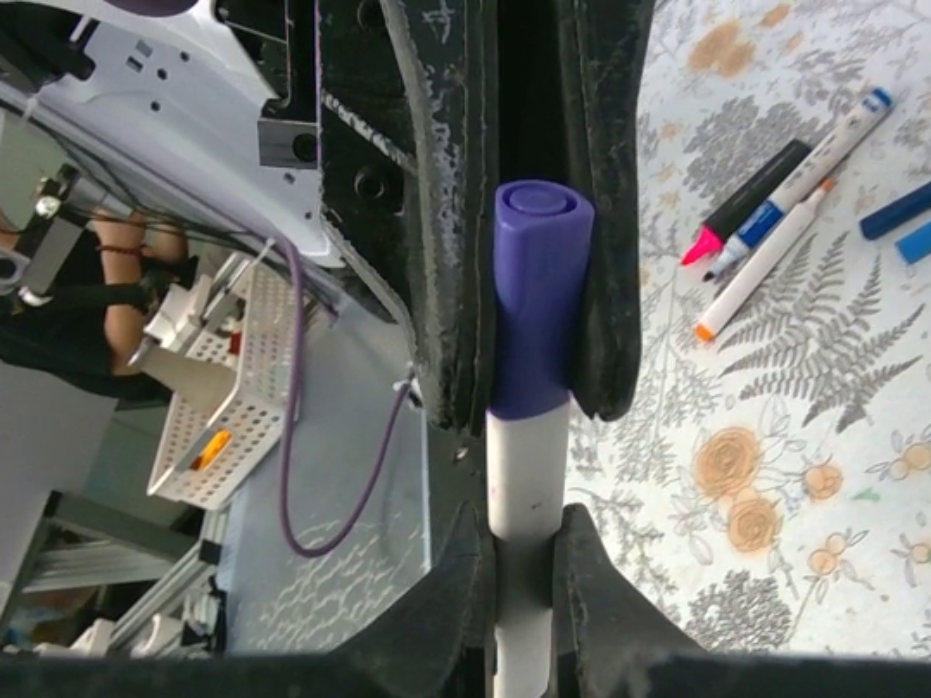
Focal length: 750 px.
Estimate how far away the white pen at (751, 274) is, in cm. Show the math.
Physical span: about 11.5 cm
Endpoints: (698, 338), (832, 181)
Apparent span = sqrt((832 - 698)^2 + (338 - 181)^2) = 206 px
Depth = focal length * physical span / apparent span = 750 * 11.5 / 206 = 41.9 cm
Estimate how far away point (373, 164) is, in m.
0.14
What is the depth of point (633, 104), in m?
0.10
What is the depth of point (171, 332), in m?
1.44
